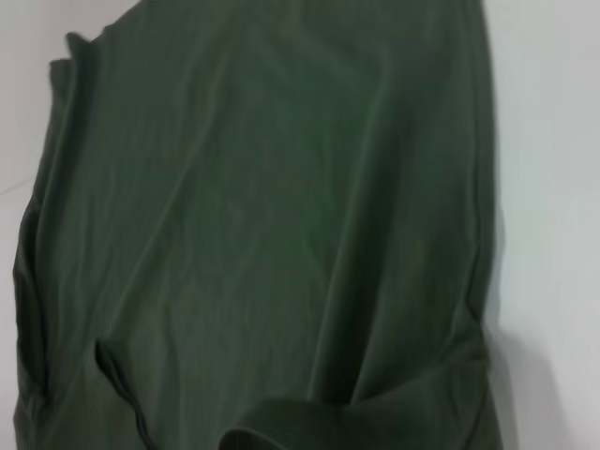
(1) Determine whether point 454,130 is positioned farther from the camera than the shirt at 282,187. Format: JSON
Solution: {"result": false}
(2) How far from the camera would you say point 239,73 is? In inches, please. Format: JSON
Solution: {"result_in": 18.0}
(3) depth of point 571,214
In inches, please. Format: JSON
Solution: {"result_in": 10.5}
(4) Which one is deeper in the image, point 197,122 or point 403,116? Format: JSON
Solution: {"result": "point 197,122"}
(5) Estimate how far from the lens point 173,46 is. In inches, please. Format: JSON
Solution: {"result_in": 21.1}
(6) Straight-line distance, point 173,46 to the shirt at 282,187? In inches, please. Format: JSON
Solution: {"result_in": 9.1}
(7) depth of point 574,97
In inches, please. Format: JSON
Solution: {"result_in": 11.1}
